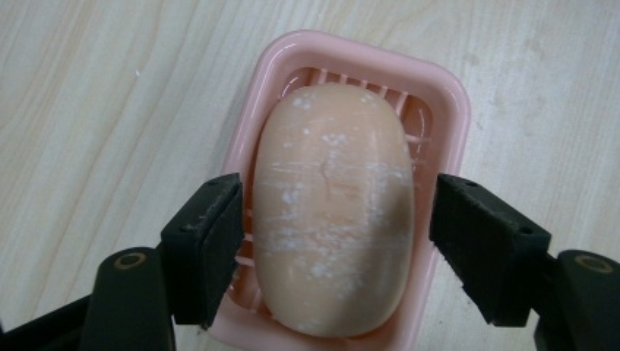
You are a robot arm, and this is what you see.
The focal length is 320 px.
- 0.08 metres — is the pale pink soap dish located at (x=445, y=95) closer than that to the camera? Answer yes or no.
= no
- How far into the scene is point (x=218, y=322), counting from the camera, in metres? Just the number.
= 0.115
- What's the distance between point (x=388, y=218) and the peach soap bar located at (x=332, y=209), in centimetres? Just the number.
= 1.8
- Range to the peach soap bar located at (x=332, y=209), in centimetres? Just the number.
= 10.1
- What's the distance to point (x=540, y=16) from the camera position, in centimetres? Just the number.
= 15.6
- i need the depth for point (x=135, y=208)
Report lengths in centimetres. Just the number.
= 15.0
